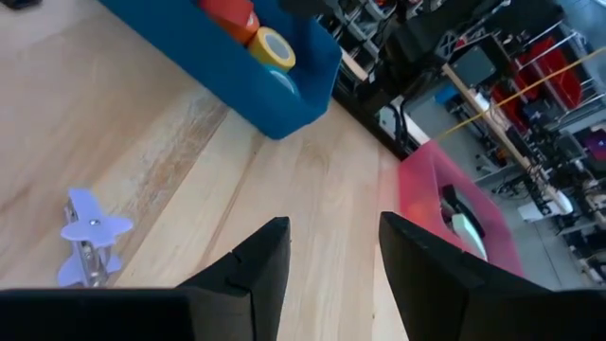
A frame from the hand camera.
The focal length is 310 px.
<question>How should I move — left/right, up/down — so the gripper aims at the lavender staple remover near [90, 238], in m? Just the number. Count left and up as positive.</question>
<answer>[+0.119, -0.030]</answer>
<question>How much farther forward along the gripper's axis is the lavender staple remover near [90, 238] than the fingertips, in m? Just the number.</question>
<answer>0.036</answer>
